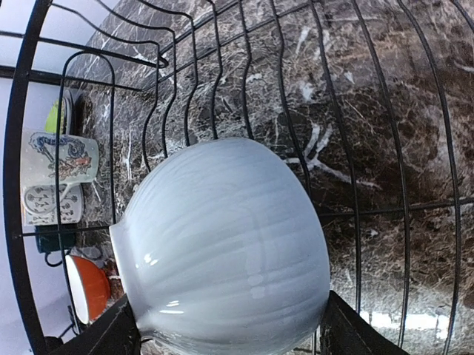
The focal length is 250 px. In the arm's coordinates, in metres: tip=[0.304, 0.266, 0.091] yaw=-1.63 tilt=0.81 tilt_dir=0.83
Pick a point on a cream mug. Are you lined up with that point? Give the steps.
Cream mug: pixel (78, 151)
Going straight down, the gripper lands at: (231, 306)
Gap right in the picture ≈ -0.336 m
Gap up in the picture ≈ 0.102 m
Picture right, in the arm's axes = (cos(yaw), sin(yaw)) = (cos(-1.63), sin(-1.63)) = (-0.059, -0.998)
Picture up, in the arm's axes = (-sin(yaw), cos(yaw)) = (0.998, -0.059)
Move = gap right × picture right + gap up × picture up = -0.336 × (-0.059, -0.998) + 0.102 × (0.998, -0.059) = (0.122, 0.329) m
New position = tip + move = (0.304, 0.266) + (0.122, 0.329) = (0.426, 0.595) m
Distance to move = √(0.122² + 0.329²) = 0.351 m
Lined up (within 0.02 m)? 0.351 ≥ 0.02, so no
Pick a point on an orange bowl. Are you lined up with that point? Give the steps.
Orange bowl: pixel (87, 280)
Going straight down, the gripper lands at: (231, 306)
Gap right in the picture ≈ -0.306 m
Gap up in the picture ≈ -0.092 m, after correcting for the viewing angle (in raw pixels, the point is above the landing spot)
Picture right, in the arm's axes = (cos(yaw), sin(yaw)) = (cos(-1.63), sin(-1.63)) = (-0.059, -0.998)
Picture up, in the arm's axes = (-sin(yaw), cos(yaw)) = (0.998, -0.059)
Move = gap right × picture right + gap up × picture up = -0.306 × (-0.059, -0.998) + (-0.092) × (0.998, -0.059) = (-0.074, 0.311) m
New position = tip + move = (0.304, 0.266) + (-0.074, 0.311) = (0.230, 0.577) m
Distance to move = √((-0.074)² + 0.311²) = 0.320 m
Lined up (within 0.02 m)? 0.320 ≥ 0.02, so no
